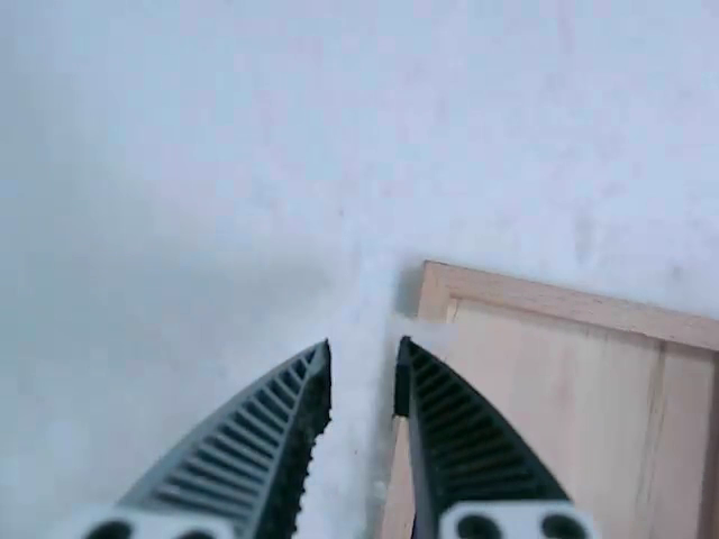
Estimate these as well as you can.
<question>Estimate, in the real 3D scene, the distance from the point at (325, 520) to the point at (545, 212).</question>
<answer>approximately 11.7 cm</answer>
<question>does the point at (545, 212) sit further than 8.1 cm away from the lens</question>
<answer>yes</answer>
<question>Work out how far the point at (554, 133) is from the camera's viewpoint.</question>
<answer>approximately 16.9 cm</answer>
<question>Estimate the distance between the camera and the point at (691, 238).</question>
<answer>approximately 16.8 cm</answer>
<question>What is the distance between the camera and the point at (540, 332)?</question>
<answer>approximately 15.9 cm</answer>
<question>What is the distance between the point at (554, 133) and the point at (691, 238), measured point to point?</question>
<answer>approximately 5.7 cm</answer>
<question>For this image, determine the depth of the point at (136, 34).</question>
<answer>approximately 16.3 cm</answer>
